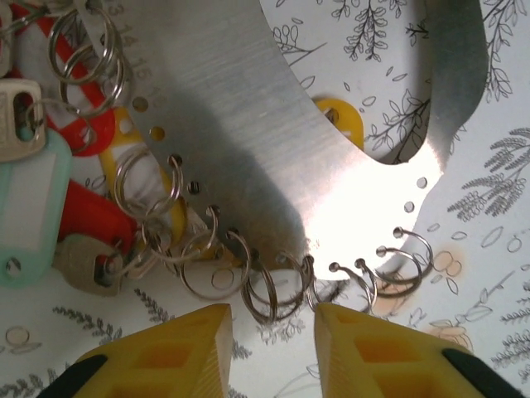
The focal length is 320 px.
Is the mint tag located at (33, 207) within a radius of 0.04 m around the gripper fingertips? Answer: no
